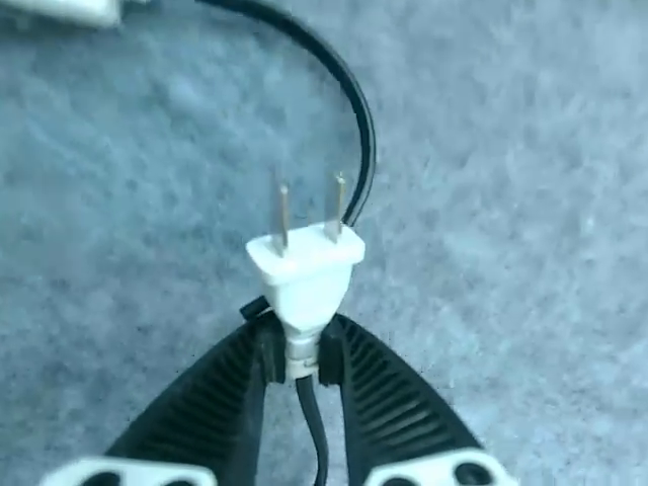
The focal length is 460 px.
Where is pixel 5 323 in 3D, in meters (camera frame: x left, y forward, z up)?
(0.104, 0.145, -0.025)

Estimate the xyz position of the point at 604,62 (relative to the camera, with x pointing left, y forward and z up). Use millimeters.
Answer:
(-86, 145, 57)

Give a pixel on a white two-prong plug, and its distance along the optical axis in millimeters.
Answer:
(305, 265), 104 millimeters

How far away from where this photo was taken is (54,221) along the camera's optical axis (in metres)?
0.14

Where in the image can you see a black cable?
(349, 91)

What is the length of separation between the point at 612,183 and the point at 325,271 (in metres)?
0.11

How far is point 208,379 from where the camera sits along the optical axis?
99mm

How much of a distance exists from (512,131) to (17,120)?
15.0 centimetres

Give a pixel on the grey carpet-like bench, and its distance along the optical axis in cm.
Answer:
(516, 203), 15.1 cm

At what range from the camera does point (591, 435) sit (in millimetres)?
169

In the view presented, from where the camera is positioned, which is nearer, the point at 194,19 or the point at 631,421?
the point at 194,19

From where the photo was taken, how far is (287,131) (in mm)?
142

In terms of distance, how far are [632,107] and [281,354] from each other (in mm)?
136

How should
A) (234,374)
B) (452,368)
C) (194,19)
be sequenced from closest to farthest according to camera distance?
(234,374), (194,19), (452,368)

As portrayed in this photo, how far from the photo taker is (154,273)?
0.481ft

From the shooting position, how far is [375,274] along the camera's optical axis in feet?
0.50

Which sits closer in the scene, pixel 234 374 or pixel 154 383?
pixel 234 374

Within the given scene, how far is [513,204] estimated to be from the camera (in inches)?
5.95

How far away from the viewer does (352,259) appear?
10.7 cm

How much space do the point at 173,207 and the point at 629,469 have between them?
19.1cm
